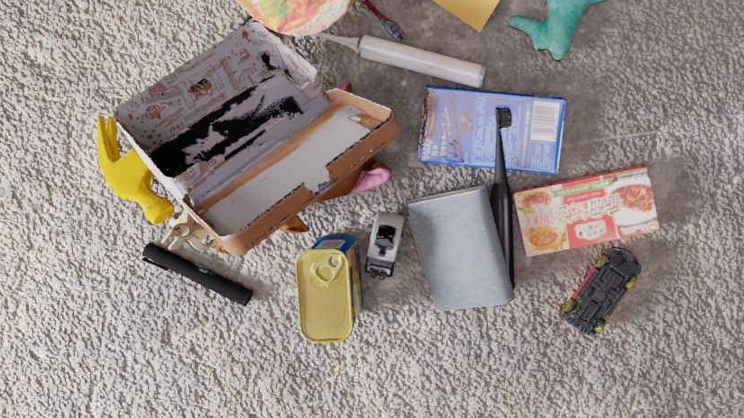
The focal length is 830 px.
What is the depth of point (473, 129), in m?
0.903
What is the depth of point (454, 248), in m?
0.899
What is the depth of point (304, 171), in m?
0.817
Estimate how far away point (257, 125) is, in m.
0.720
